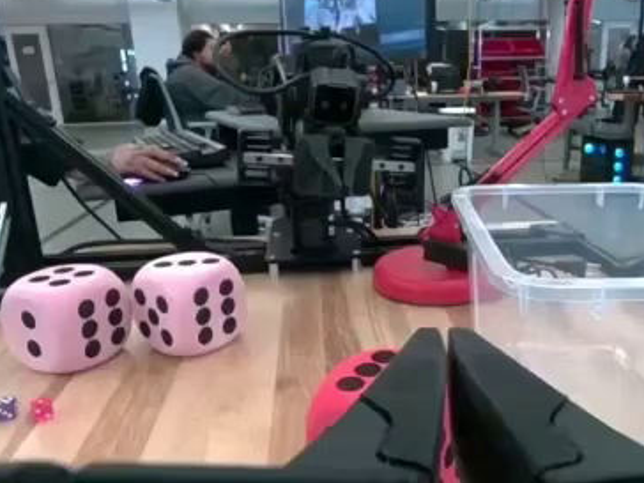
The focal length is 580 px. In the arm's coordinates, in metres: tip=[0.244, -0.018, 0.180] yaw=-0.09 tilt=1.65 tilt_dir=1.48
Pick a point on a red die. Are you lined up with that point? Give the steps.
Red die: at (41, 406)
Spot straight below the gripper: below the image
Offset right in the image ≈ -0.282 m
Offset up in the image ≈ 0.293 m
Image right, in the arm's axes = (cos(yaw), sin(yaw)) = (cos(-0.09), sin(-0.09)) = (0.996, -0.090)
Image up, in the arm's axes = (-sin(yaw), cos(yaw)) = (0.090, 0.996)
Move = offset right × image right + offset up × image up = -0.282 × (0.996, -0.090) + 0.293 × (0.090, 0.996) = (-0.255, 0.317) m
Goal = tip + move = (0.244, -0.018) + (-0.255, 0.317) = (-0.011, 0.299) m
Distance to move = √((-0.255)² + 0.317²) = 0.407 m
Lined up (within 0.02 m)? 0.407 ≥ 0.02, so no
